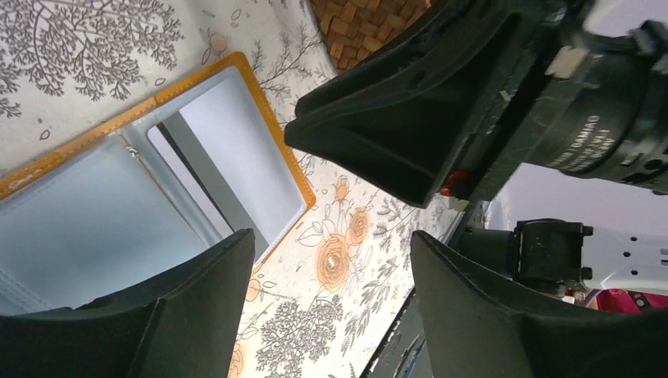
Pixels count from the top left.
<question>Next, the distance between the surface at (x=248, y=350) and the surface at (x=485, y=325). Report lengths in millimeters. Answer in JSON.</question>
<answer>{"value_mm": 160}</answer>
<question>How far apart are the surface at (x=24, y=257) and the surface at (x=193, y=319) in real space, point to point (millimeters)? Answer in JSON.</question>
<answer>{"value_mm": 76}</answer>
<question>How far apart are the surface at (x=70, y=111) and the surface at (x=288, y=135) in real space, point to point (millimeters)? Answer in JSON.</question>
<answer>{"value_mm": 89}</answer>
